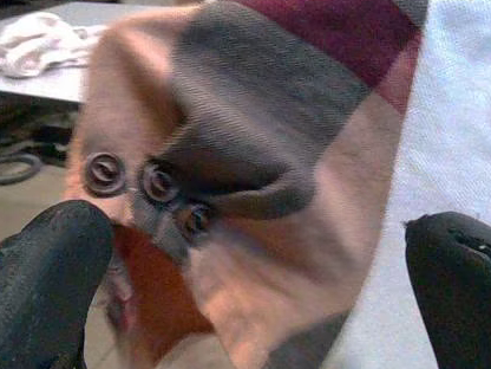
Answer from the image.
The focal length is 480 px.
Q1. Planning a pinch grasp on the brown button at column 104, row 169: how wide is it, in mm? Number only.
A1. 10

